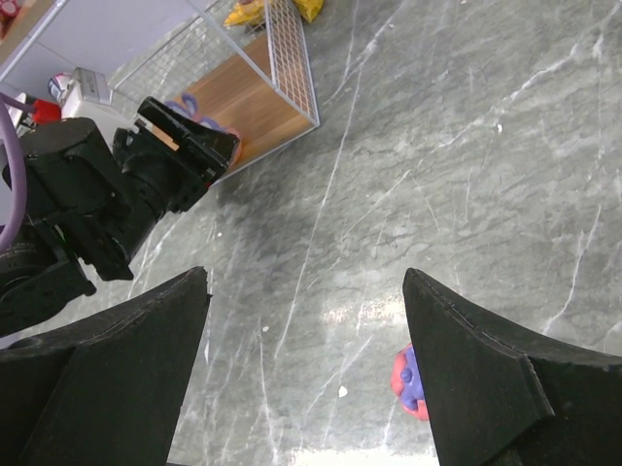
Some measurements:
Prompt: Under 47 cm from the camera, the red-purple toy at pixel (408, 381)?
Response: Yes.

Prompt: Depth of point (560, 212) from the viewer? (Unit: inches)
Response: Somewhere near 11.1 in.

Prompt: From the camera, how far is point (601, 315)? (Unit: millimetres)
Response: I'd estimate 251 mm.

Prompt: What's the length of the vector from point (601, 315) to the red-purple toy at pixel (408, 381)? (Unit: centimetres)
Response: I get 13.6 cm.

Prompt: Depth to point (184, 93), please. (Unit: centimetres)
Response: That's 57.4 cm.

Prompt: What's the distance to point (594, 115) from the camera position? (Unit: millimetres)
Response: It's roughly 287 mm from the lens.

